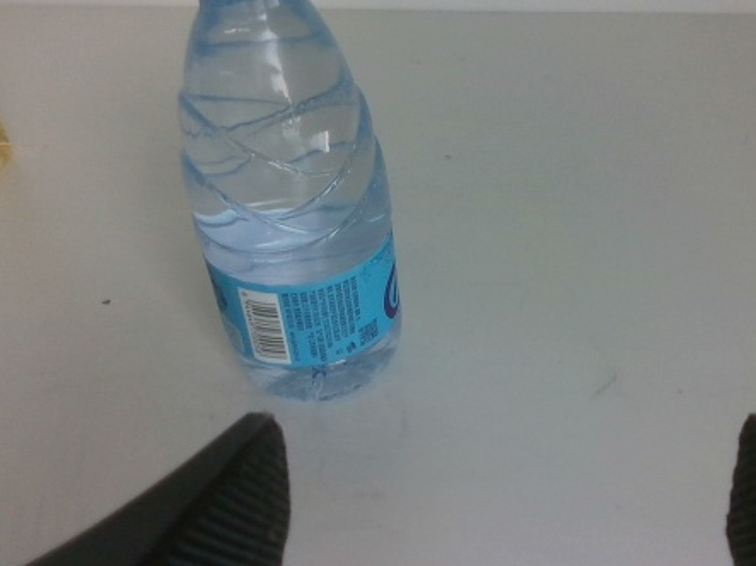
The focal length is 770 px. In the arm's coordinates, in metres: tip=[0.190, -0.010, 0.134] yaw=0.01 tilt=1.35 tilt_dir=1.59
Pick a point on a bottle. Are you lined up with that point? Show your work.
Bottle: pixel (280, 155)
Spot straight below the gripper: below the image
Gap right in the image ≈ -0.063 m
Gap up in the image ≈ 0.122 m
Image right, in the arm's axes = (cos(yaw), sin(yaw)) = (cos(0.01), sin(0.01)) = (1.000, 0.010)
Image up, in the arm's axes = (-sin(yaw), cos(yaw)) = (-0.010, 1.000)
Move = gap right · image right + gap up · image up = -0.063 · (1.000, 0.010) + 0.122 · (-0.010, 1.000) = (-0.064, 0.121) m
Goal = tip + move = (0.190, -0.010) + (-0.064, 0.121) = (0.126, 0.111) m
Length of the move = √((-0.064)² + 0.121²) = 0.137 m
Lined up (within 0.02 m)? 0.137 ≥ 0.02, so no
